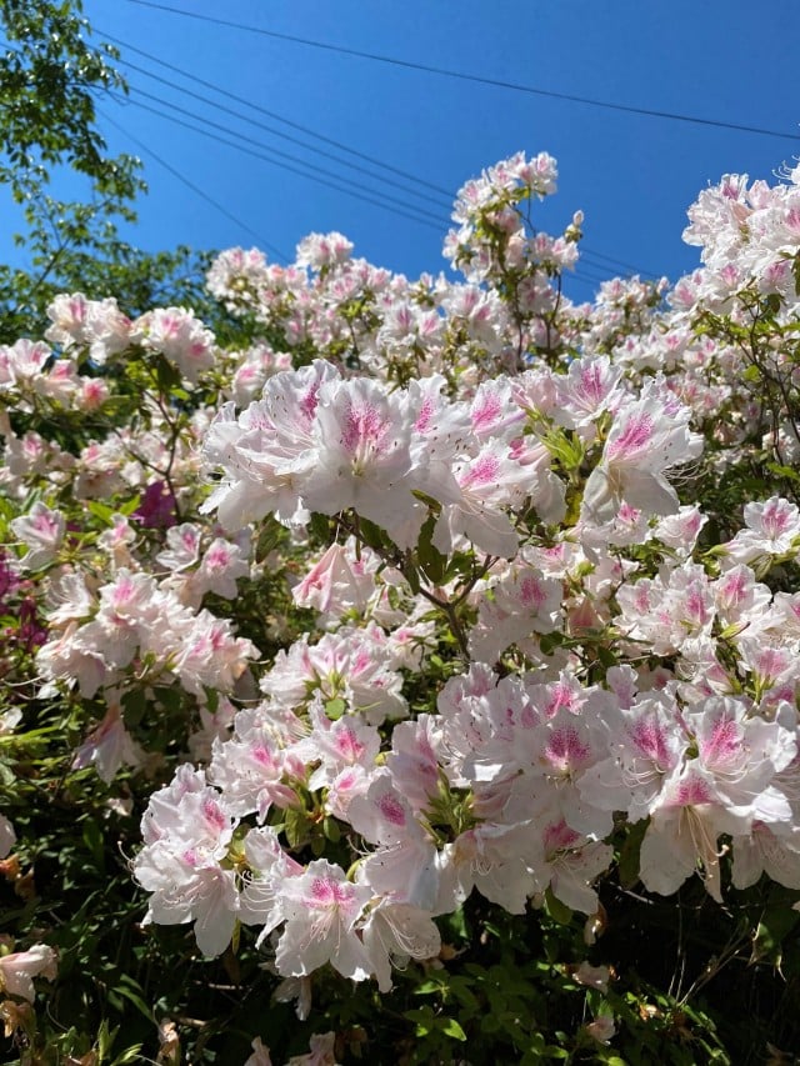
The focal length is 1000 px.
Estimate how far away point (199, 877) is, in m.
0.53
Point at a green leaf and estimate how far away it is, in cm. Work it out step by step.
Pixel: (631, 854)
Edge pixels: (624, 887), (643, 819)
Size in the image = √((643 - 624)² + (887 - 819)²) = 71 px
Actual size ≈ 3.6 cm
Depth = focal length × actual size / size in the image = 1000 × 3.6 / 71 = 50.7 cm
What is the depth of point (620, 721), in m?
0.48
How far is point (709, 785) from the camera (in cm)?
46.5
